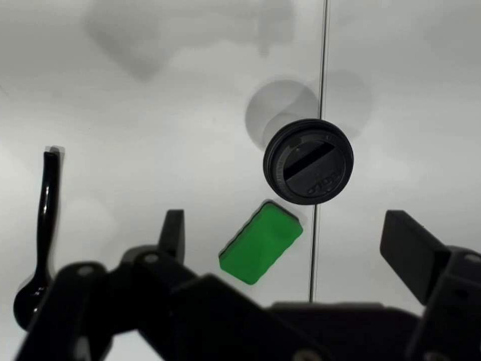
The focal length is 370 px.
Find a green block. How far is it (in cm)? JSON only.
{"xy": [261, 244], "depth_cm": 43.8}
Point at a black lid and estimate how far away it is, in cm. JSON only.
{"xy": [309, 163], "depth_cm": 31.1}
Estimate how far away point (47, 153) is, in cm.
38.5
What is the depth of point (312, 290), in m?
0.487
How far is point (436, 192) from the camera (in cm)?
44.9
